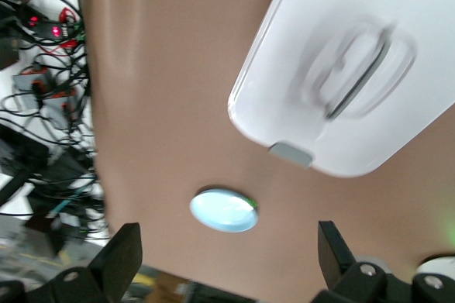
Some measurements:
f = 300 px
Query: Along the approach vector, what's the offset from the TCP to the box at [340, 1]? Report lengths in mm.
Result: Close to 151 millimetres.
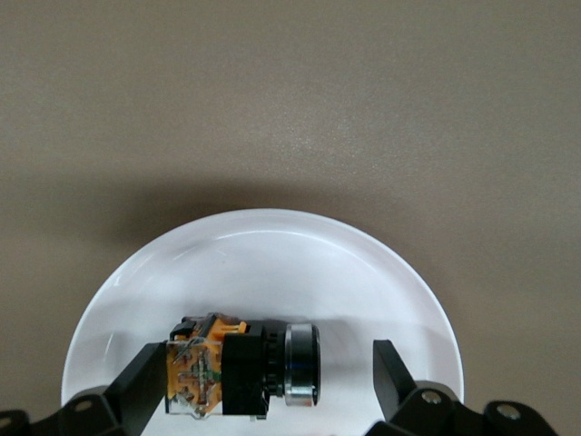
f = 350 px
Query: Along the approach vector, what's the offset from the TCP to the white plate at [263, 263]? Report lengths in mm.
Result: Close to 8 millimetres.
